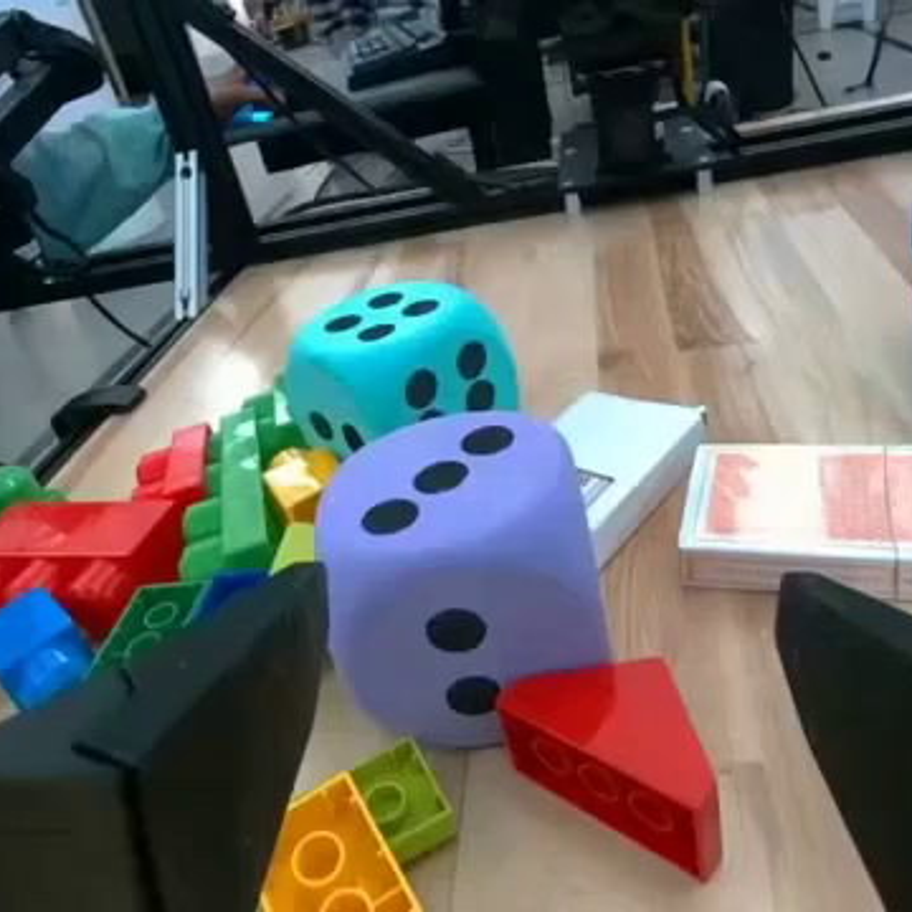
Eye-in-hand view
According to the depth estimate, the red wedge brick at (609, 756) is 21.2cm from the camera.
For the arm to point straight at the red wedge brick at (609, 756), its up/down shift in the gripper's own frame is 9.0cm down.
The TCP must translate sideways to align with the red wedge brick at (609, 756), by 2.4cm to the right.
